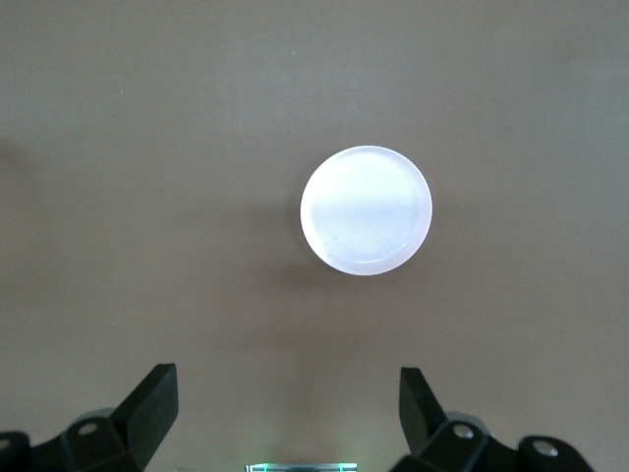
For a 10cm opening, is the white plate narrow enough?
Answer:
No
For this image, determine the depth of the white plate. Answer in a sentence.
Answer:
The distance from the camera to the white plate is 54.5cm.
